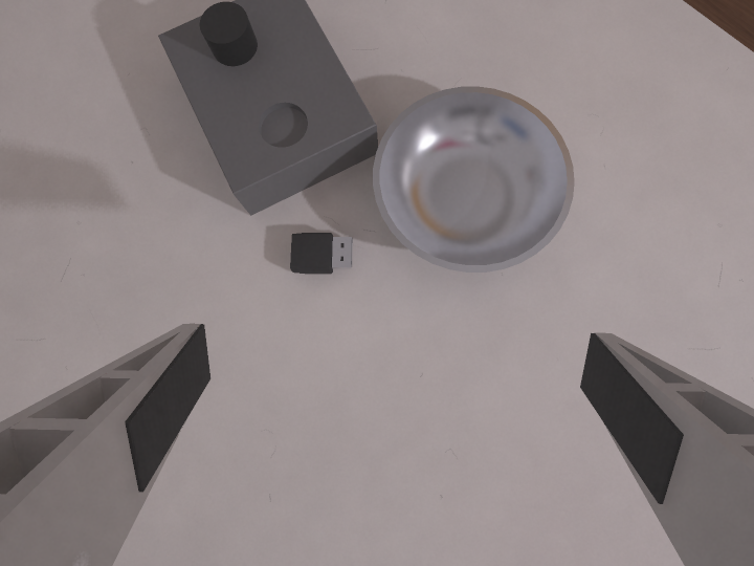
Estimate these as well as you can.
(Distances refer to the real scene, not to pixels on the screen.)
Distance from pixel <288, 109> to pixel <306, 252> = 0.064 m
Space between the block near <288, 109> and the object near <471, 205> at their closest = 0.004 m
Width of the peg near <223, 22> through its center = 0.021 m
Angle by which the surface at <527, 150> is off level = 48 deg
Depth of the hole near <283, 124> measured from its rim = 0.004 m
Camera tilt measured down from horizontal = 77 deg
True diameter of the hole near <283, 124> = 0.022 m
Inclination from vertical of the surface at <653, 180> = 90 deg
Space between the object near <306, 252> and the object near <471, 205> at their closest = 0.020 m
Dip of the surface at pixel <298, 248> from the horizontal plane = 3 deg
